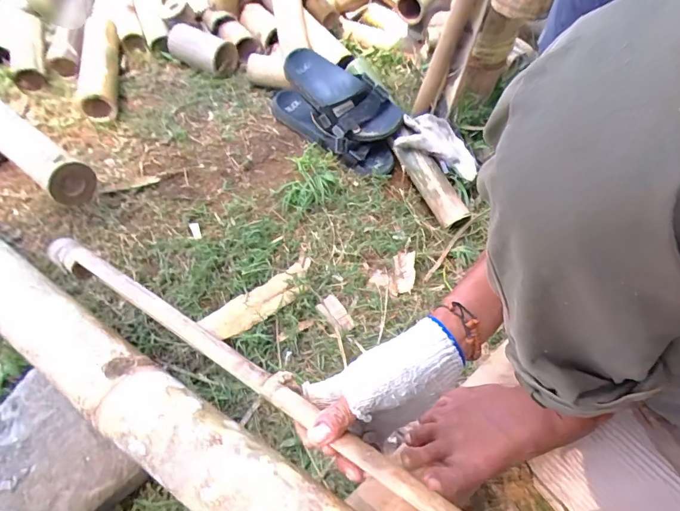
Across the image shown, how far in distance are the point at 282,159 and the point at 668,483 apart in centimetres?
73.1

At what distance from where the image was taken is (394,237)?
776mm

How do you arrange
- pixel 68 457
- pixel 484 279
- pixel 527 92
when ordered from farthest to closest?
pixel 68 457 → pixel 484 279 → pixel 527 92

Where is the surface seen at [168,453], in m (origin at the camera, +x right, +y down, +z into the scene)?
(-0.146, 0.169, 0.356)

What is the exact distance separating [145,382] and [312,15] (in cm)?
93.2

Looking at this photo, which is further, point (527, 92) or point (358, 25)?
point (358, 25)

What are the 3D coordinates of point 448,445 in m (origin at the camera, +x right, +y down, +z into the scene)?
(0.112, 0.197, 0.433)

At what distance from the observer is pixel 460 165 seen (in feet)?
2.62

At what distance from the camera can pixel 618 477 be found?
48.3 centimetres

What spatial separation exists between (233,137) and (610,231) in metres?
0.76

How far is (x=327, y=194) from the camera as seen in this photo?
77.8 cm

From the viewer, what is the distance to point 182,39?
973 mm

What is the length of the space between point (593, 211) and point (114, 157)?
82.1cm

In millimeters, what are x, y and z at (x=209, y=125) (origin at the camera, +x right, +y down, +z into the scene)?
(-268, -267, 855)

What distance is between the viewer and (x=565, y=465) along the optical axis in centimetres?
51.1

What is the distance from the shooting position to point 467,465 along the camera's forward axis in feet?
1.39

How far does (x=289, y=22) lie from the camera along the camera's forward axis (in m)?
1.00

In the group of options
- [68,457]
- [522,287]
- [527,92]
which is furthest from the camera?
[68,457]

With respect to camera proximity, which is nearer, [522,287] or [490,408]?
[522,287]

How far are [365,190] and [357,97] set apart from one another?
0.18 metres

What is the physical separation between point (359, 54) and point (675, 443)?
3.159 feet

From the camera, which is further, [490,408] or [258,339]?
[258,339]

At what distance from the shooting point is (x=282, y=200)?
762 millimetres
